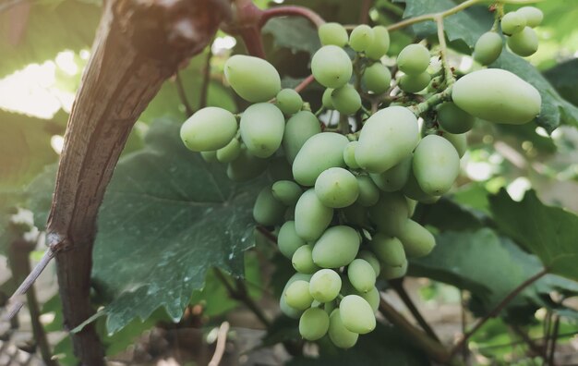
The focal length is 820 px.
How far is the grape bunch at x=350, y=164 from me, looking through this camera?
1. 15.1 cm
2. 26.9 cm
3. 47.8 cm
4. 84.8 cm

2

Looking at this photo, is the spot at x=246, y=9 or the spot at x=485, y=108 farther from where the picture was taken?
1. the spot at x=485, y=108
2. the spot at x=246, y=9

2

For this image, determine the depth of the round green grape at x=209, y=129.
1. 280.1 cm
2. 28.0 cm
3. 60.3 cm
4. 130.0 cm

2

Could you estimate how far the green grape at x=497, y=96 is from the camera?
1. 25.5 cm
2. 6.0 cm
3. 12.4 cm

1

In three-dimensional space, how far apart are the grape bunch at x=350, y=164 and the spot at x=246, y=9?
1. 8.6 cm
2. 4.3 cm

1

